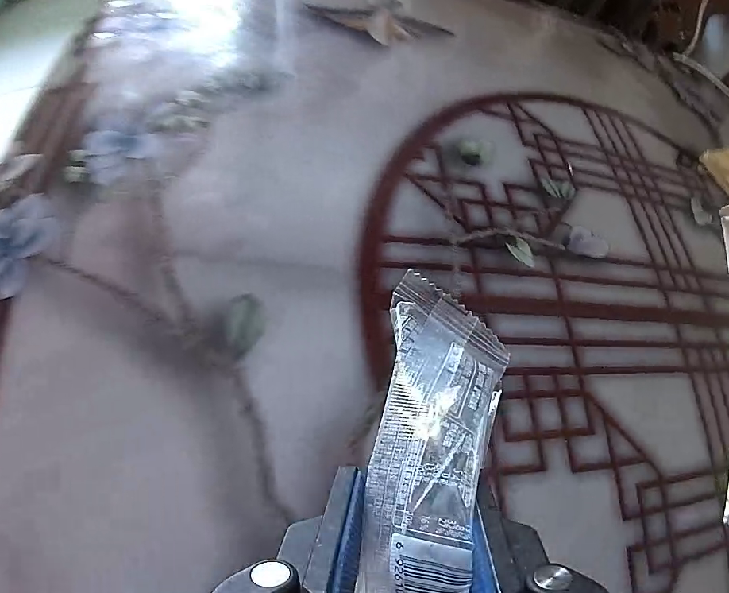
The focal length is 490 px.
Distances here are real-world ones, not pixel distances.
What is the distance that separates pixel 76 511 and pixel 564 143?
1.246ft

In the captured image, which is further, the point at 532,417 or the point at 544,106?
the point at 544,106

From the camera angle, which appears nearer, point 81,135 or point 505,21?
point 81,135

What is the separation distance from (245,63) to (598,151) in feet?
0.896

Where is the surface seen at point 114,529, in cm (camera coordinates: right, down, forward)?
(-10.3, 8.9, 16.3)

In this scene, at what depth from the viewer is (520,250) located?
0.270m

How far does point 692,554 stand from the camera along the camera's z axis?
0.191 metres

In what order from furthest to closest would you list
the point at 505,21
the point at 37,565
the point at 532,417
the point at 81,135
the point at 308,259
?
the point at 505,21, the point at 81,135, the point at 308,259, the point at 532,417, the point at 37,565

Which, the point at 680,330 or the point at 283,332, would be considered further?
the point at 680,330

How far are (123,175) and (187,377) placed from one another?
0.132m

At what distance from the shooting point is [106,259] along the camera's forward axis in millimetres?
224

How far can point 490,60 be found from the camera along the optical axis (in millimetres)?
381

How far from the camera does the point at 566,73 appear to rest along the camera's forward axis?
1.322 feet

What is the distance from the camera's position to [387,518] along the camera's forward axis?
10.1 centimetres

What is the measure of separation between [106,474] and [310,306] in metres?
0.120

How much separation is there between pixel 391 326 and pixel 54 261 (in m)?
0.178

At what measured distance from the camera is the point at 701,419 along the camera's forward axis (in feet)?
0.771

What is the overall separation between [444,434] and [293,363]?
0.113 metres

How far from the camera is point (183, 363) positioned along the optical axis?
0.670 feet

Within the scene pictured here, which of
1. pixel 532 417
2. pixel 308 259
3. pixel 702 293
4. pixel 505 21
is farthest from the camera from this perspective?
pixel 505 21

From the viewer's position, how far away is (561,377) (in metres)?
0.232

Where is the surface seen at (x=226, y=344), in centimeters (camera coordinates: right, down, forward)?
(-6.2, 2.0, 21.2)

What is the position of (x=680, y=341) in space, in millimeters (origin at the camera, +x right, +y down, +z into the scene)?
(199, 23, 262)
